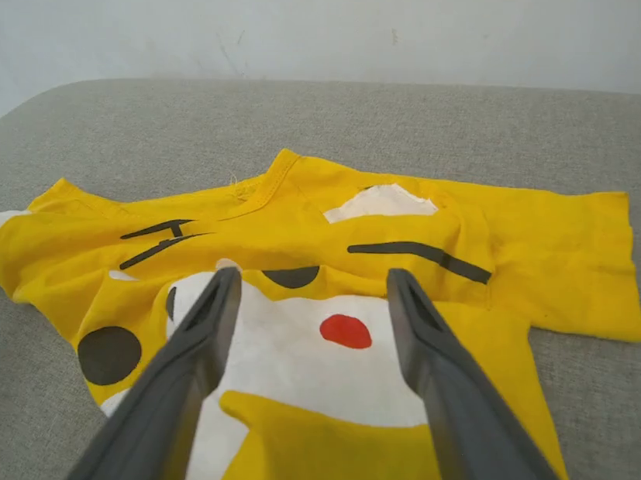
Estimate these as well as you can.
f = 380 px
> Check: the spot at pixel <419, 122> nearer than 20 inches to camera? (Y/N)
Y
> Need depth of the spot at pixel <277, 162> from the camera. I need it in inches. A rough figure will do. Number only.
11
> What's the camera's distance to the spot at pixel <139, 296> in inches? A rough figure will do. Number only.
8
